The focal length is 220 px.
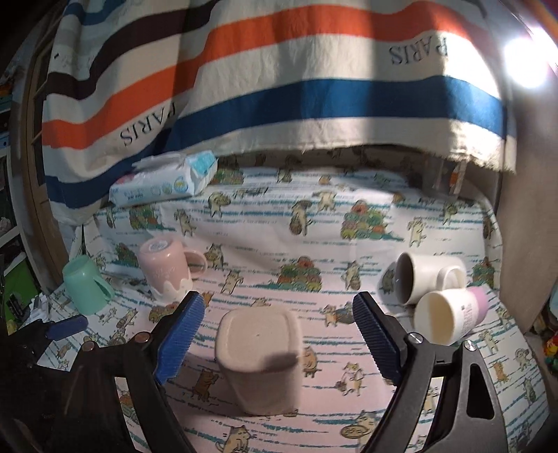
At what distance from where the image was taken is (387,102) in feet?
0.857

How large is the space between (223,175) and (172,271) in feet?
0.695

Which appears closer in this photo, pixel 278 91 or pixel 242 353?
pixel 242 353

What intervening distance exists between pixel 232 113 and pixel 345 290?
35.6 centimetres

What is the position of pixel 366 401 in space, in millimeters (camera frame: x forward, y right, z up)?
(161, 92, -174)

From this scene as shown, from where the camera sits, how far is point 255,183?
382 millimetres

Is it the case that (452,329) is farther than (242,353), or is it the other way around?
(452,329)

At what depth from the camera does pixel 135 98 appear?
258 millimetres

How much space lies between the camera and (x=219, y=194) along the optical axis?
0.328 m

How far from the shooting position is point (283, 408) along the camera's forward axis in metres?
0.154

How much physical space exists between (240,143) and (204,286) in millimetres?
266

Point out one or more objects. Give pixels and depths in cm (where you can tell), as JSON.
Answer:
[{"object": "wall", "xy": [523, 227]}, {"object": "hanging striped towel", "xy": [279, 87], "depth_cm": 27.8}, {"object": "white mug", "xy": [424, 275], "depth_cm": 24.7}, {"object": "beige square-sided cup", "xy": [260, 359], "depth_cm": 12.7}, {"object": "bright lamp", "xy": [527, 63]}]

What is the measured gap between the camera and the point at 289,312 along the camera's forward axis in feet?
0.550

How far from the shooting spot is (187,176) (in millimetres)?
308

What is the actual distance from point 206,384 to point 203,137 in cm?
38.9

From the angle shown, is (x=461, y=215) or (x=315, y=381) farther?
(x=461, y=215)

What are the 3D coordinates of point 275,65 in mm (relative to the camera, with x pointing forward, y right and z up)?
(259, -6, 267)

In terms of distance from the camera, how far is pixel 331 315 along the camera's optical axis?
288 millimetres
